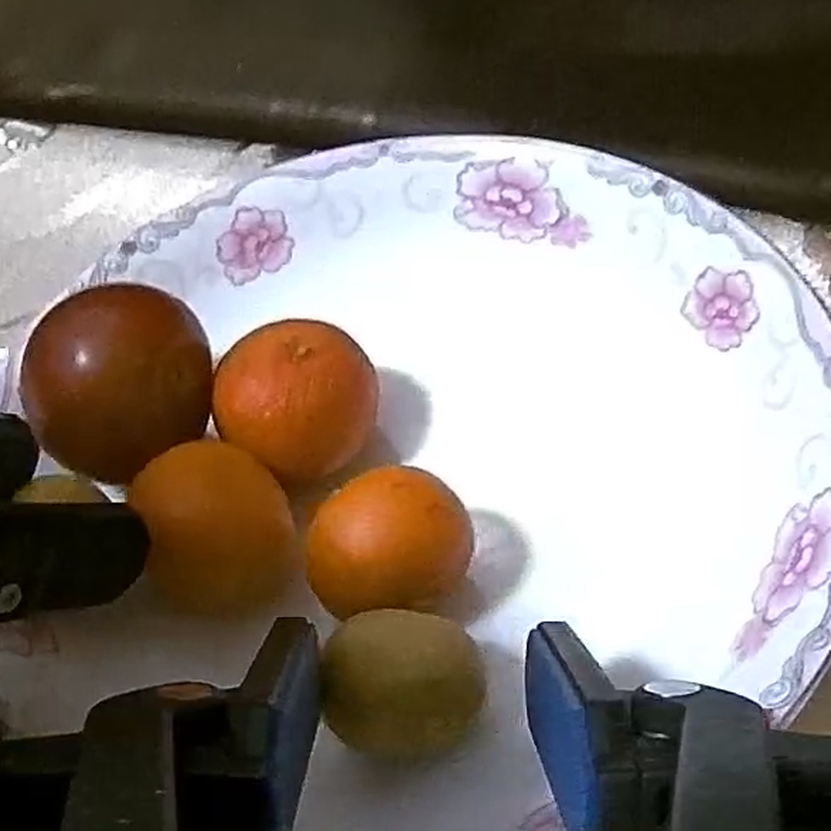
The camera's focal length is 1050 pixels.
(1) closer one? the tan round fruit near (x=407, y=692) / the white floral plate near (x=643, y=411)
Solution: The tan round fruit is the nearer one.
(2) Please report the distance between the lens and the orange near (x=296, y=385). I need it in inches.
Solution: 8.0 inches.
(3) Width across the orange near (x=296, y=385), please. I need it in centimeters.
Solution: My estimate is 3.3 centimeters.
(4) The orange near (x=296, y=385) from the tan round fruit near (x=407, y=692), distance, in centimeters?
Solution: Somewhere around 6.9 centimeters.
